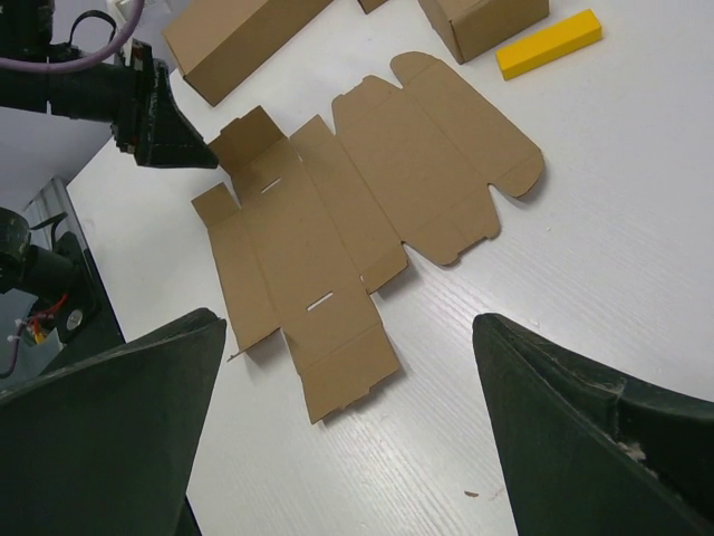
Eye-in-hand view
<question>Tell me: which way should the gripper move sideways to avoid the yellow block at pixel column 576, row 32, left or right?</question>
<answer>Left.</answer>
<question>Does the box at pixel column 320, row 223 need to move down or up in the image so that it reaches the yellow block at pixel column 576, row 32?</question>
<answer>Up.</answer>
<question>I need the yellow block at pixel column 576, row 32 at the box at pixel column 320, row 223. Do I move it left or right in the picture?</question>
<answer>Left.</answer>
